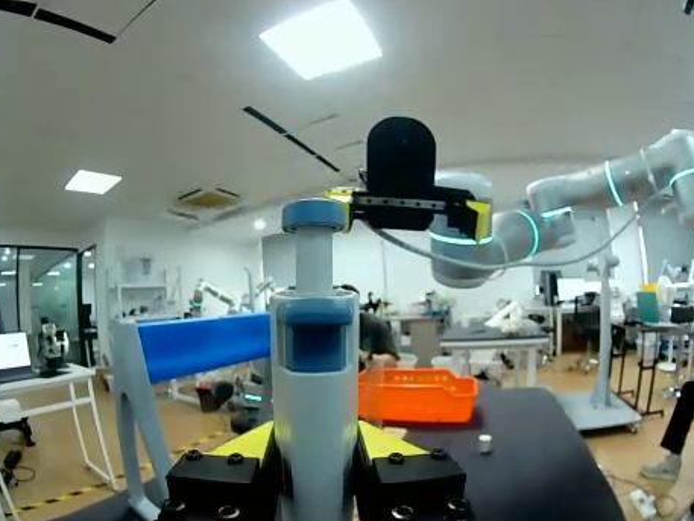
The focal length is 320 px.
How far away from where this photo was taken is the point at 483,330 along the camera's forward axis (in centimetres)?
213.5

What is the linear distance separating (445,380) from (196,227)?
533.9 centimetres

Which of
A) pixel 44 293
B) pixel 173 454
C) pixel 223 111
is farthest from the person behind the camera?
pixel 44 293

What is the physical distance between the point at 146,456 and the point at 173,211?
371.1 centimetres

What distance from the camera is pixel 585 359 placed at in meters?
3.398

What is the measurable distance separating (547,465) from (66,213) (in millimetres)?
5503

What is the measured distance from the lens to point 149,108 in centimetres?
200.6

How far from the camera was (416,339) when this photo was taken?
402.4 cm

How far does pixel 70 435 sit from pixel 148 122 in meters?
2.826

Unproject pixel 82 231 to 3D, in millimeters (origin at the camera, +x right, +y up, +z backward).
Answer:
(-4572, 697, -4263)

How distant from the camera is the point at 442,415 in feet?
2.023

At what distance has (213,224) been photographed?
16.830 feet

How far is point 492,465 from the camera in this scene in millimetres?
405

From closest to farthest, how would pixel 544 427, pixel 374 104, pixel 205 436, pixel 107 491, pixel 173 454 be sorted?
pixel 544 427, pixel 107 491, pixel 173 454, pixel 205 436, pixel 374 104

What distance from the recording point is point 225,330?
15.67 inches

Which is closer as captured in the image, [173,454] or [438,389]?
[438,389]

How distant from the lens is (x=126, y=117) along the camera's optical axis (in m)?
2.011

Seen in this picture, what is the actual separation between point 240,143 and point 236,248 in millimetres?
3614

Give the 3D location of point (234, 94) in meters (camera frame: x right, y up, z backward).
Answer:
(-0.817, 1.311, -2.154)

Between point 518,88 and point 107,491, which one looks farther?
point 518,88

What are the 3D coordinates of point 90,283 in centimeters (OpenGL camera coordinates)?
(-442.5, -24.0, -430.4)

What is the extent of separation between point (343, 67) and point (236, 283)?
4.911 m
